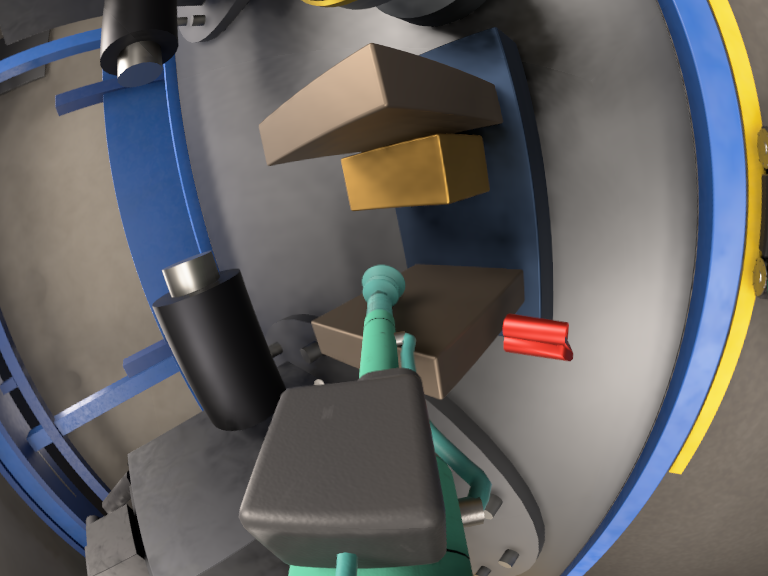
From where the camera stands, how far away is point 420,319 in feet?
0.66

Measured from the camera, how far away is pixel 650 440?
0.22m

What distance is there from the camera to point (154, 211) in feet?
3.29

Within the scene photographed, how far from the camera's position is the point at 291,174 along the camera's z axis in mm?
510

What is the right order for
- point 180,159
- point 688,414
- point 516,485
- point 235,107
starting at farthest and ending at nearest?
point 180,159, point 235,107, point 516,485, point 688,414

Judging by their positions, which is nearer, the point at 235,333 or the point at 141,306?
the point at 235,333

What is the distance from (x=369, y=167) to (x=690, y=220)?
277mm

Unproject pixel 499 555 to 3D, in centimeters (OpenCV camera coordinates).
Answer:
(27.7, 64.1, 50.0)

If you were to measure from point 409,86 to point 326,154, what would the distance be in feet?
0.37

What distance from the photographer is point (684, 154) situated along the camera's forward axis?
144 millimetres

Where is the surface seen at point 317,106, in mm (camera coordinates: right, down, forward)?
(-35, -97, 141)

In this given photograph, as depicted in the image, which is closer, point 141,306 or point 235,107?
point 235,107

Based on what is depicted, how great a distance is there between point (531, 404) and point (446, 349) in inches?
10.63

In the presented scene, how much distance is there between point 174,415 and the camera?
8.795 feet

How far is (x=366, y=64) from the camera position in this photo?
0.365 ft

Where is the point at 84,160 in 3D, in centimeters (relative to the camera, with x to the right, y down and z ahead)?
(-292.2, -124.4, 177.6)

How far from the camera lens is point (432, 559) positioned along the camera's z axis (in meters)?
0.04

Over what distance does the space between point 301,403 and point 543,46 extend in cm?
31.2

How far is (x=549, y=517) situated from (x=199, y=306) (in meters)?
0.70

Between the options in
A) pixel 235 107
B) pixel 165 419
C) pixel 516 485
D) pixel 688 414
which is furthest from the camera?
pixel 165 419

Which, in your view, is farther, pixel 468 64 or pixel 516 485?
pixel 516 485

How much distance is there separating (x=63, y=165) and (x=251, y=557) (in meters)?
3.55

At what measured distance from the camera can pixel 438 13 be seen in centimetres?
20.5
